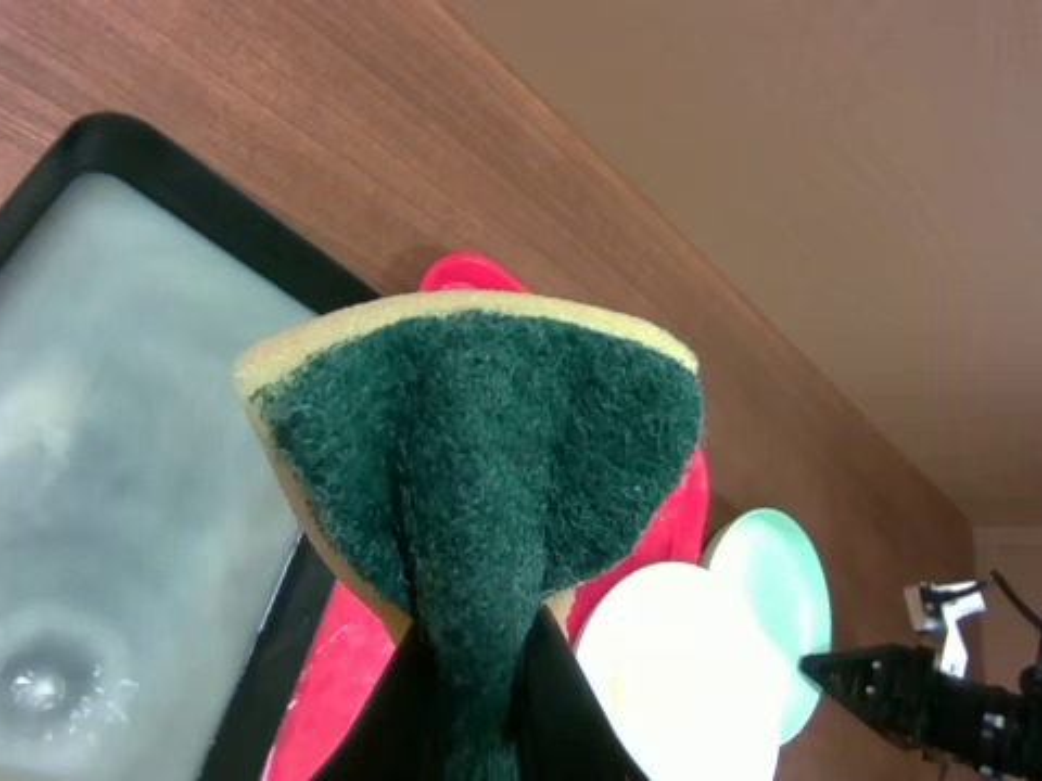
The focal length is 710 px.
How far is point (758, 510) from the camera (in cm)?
59.8
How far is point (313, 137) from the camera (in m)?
0.405
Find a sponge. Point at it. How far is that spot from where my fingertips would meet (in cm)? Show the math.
Where the fingertips would meet: pixel (481, 642), depth ≈ 9.5 cm
Sponge: pixel (476, 454), depth ≈ 8.2 cm
Ahead = object depth - fingertip depth = 8.2 - 9.5 = -1.3 cm
Right of the fingertips ≈ 0.0 cm
Down from the fingertips ≈ -2.7 cm
Total distance = sqrt(ahead^2 + right^2 + down^2) = sqrt((-1.3)^2 + 0.0^2 + (-2.7)^2) = 3.0 cm
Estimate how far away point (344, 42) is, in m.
0.435
